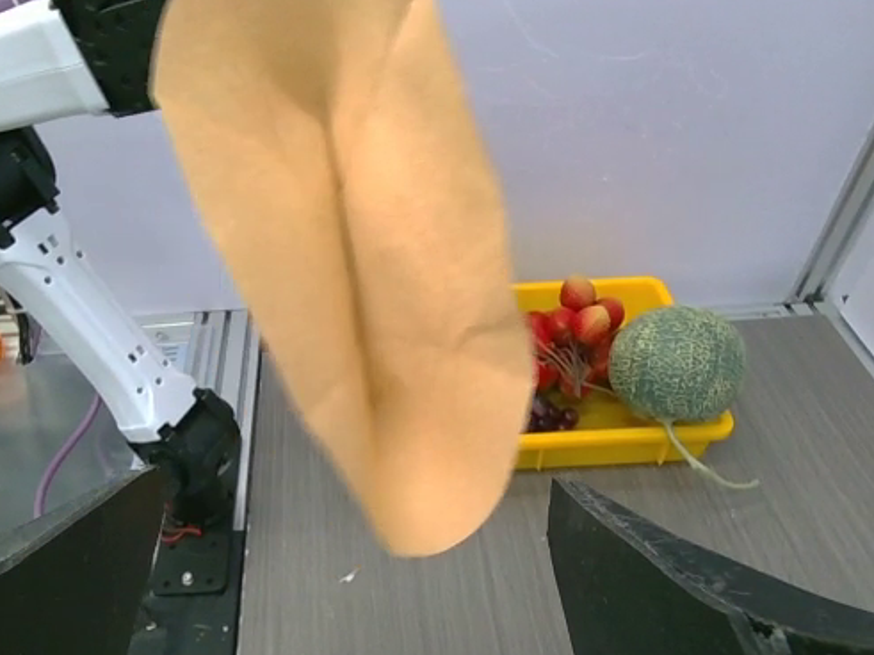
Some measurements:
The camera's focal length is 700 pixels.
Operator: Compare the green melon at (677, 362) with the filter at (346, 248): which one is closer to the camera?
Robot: the filter
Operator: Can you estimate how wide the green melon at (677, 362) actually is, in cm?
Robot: about 11.7 centimetres
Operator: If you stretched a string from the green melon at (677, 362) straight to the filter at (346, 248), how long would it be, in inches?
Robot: about 20.9 inches
